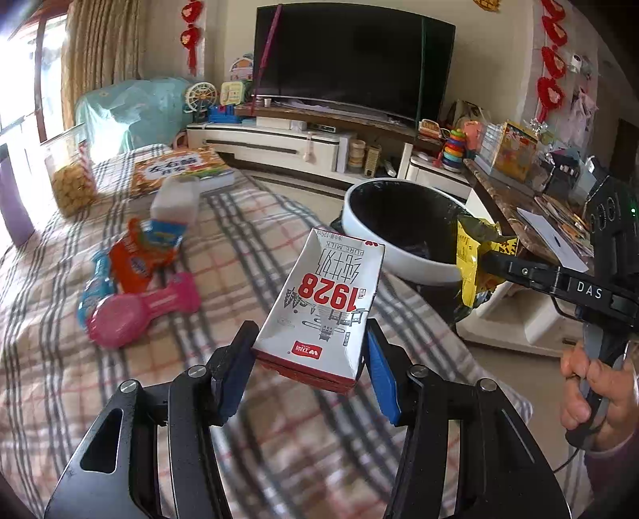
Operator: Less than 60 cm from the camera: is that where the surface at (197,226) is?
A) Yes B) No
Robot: A
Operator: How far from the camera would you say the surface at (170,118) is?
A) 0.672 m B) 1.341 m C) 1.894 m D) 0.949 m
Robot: B
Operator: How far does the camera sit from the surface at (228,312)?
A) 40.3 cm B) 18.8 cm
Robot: B
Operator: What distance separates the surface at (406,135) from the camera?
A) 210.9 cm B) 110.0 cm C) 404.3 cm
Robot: B
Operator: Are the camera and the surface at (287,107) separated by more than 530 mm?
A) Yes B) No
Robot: A
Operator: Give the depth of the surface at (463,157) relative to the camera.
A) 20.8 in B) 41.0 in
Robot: B
